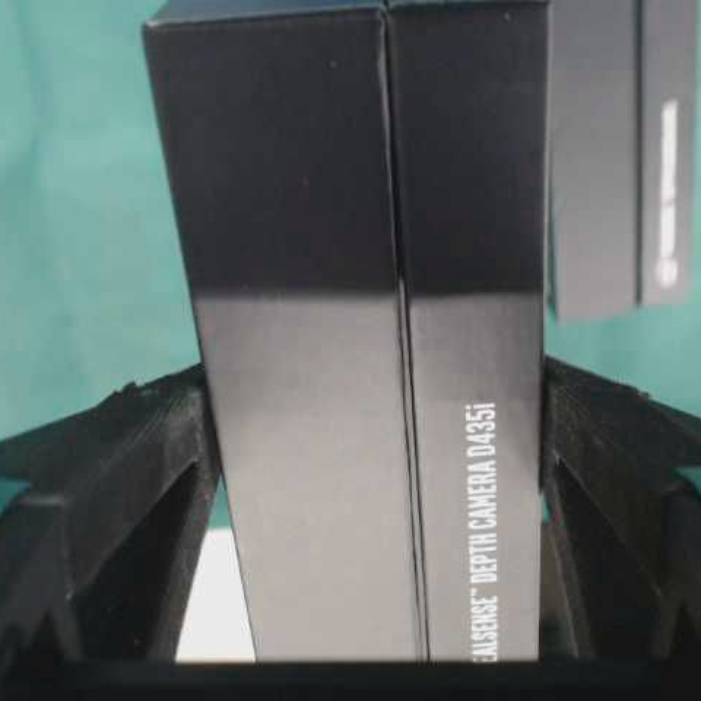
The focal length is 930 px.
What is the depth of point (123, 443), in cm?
11.6
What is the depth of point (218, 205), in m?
0.130
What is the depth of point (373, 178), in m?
0.129
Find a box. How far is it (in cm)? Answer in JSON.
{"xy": [469, 62], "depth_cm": 12.1}
